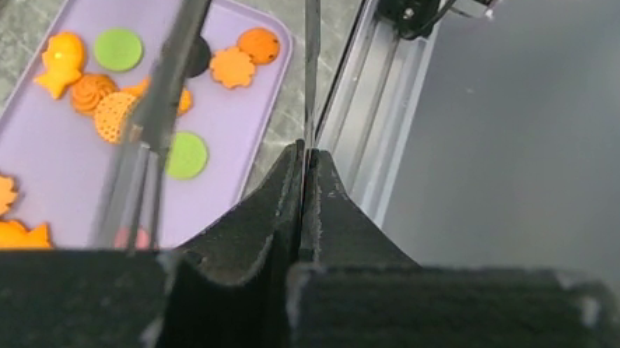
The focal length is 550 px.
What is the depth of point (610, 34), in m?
0.71
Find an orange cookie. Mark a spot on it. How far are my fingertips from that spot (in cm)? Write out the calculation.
Where the fingertips would meet: at (309, 159), depth ≈ 14.9 cm
Orange cookie: at (91, 87), depth ≈ 49.6 cm
Ahead = object depth - fingertip depth = 49.6 - 14.9 = 34.7 cm
Right of the fingertips ≈ -21.2 cm
Down from the fingertips ≈ -2.4 cm
Total distance = sqrt(ahead^2 + right^2 + down^2) = sqrt(34.7^2 + (-21.2)^2 + (-2.4)^2) = 40.7 cm
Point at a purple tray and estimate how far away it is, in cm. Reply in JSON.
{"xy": [42, 143], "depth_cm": 48.0}
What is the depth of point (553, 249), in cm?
58.7
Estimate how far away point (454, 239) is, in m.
0.56
